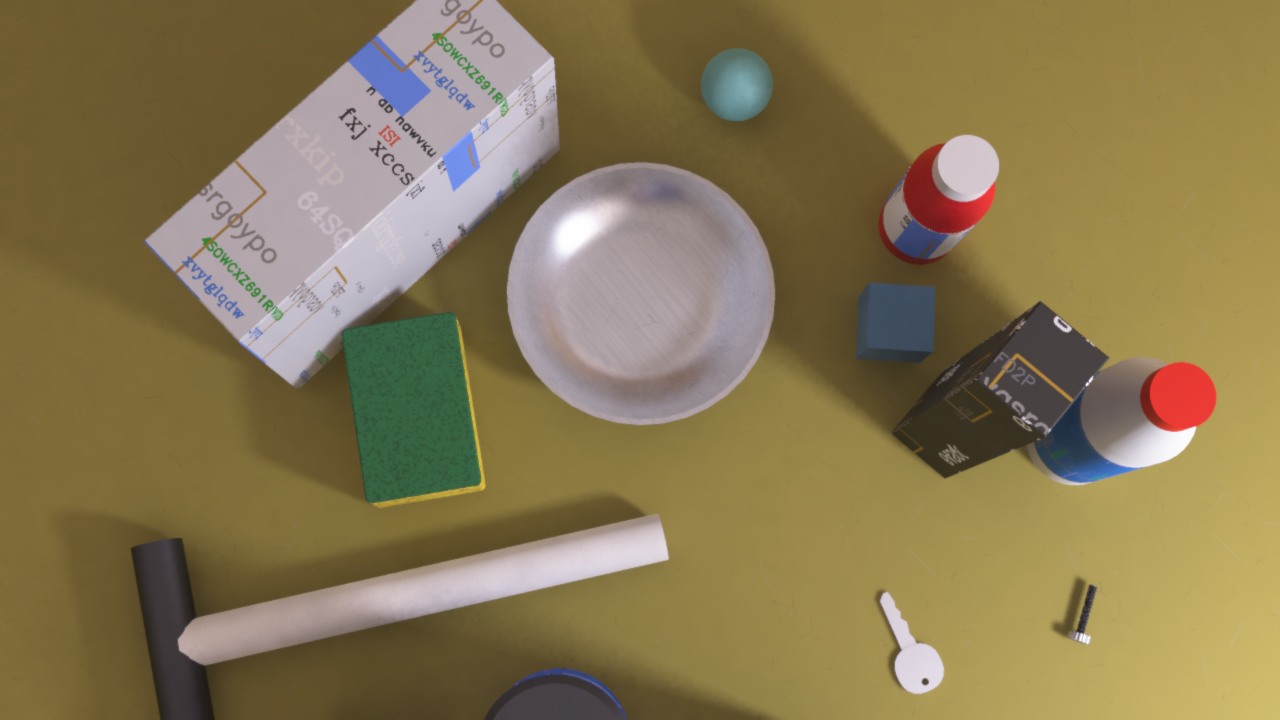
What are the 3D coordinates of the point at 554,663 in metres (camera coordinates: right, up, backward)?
(-0.045, -0.161, -0.835)

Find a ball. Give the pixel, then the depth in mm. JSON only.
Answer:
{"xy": [736, 84], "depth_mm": 852}

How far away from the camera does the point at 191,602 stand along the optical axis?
2.689ft

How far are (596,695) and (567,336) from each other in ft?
0.703

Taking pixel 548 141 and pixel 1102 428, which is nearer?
pixel 1102 428

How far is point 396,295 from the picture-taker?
0.858 m

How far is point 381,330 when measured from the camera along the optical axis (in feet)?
2.705

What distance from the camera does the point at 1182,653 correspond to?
84.7cm

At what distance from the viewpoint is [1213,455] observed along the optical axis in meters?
0.865

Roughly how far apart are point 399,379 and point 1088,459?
353mm

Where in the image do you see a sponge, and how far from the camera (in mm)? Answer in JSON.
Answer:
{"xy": [413, 410], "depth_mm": 818}

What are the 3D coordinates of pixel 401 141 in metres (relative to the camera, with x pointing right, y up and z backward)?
(-0.111, 0.101, -0.730)

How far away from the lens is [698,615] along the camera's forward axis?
2.762ft

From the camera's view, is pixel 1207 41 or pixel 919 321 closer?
pixel 919 321

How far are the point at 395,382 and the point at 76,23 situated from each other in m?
0.285

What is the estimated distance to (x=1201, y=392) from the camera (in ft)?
2.304

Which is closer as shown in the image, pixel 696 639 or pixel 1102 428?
pixel 1102 428

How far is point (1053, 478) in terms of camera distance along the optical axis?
85.6 centimetres

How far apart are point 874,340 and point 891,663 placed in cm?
17.3
